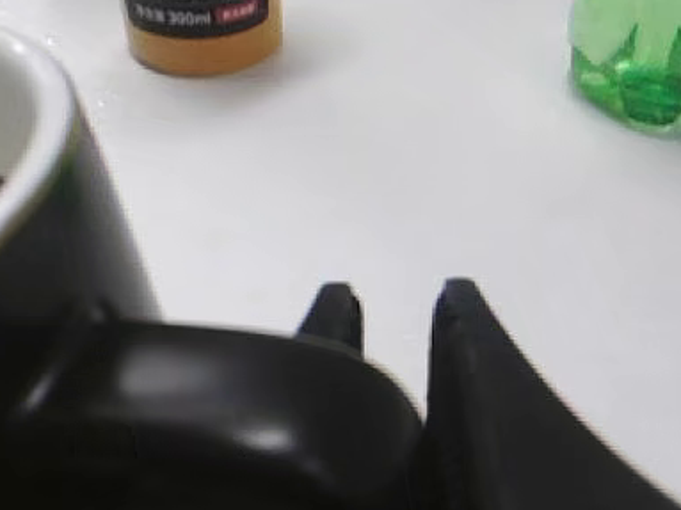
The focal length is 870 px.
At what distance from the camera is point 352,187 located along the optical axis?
244mm

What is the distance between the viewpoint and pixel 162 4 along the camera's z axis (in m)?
0.27

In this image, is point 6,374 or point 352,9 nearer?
point 6,374

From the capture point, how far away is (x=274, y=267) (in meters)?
0.22

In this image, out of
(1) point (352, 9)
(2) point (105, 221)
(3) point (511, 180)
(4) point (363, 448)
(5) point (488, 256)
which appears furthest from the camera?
(1) point (352, 9)

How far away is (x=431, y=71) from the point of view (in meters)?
0.29

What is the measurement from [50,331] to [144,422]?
1.4 centimetres

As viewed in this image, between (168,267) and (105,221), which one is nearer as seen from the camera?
(105,221)

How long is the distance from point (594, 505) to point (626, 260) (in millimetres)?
155

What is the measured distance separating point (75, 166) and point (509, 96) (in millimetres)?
209

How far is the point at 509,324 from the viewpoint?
203 mm

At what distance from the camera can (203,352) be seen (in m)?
0.08

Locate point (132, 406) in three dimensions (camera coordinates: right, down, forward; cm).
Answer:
(-1.6, 1.2, 7.3)

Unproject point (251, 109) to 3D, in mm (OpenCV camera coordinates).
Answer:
(-28, -46, 274)

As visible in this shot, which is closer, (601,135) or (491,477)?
(491,477)

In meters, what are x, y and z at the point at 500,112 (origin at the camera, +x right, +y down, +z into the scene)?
(0.050, -0.044, 0.268)

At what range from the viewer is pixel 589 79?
0.26 m

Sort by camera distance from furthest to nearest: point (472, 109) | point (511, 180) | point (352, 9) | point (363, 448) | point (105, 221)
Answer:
point (352, 9) > point (472, 109) > point (511, 180) > point (105, 221) > point (363, 448)

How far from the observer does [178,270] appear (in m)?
0.22

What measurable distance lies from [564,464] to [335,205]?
0.542 feet

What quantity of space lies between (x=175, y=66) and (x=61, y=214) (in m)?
0.21

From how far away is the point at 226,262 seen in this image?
224 millimetres

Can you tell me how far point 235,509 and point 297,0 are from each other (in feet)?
0.92
